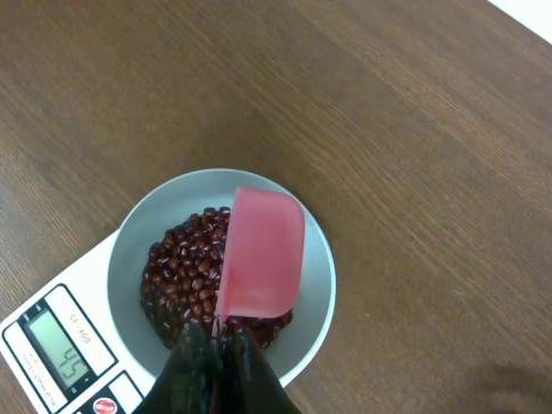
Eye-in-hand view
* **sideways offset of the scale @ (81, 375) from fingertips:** Left by 9 centimeters
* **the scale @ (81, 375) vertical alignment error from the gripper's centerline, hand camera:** Down by 13 centimeters
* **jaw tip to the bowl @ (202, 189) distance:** 14 centimeters
